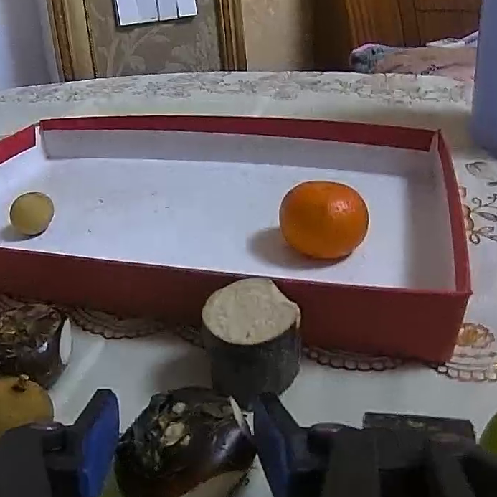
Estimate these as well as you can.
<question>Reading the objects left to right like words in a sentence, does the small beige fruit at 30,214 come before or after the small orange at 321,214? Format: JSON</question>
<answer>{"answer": "before"}</answer>
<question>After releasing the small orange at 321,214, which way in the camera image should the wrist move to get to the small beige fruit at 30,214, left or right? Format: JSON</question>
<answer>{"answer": "left"}</answer>
